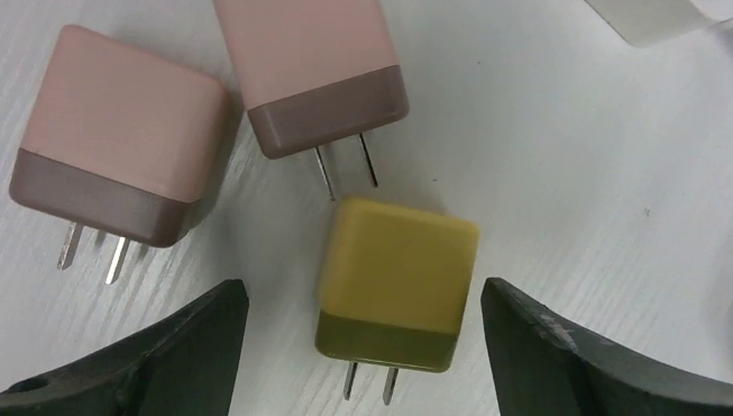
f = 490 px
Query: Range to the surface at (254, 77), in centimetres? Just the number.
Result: 12.1
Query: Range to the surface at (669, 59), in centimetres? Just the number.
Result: 16.4
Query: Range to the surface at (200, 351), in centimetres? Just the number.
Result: 10.6
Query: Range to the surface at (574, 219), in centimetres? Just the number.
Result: 16.6
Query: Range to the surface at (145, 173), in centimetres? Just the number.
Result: 12.0
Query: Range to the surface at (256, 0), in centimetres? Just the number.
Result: 11.9
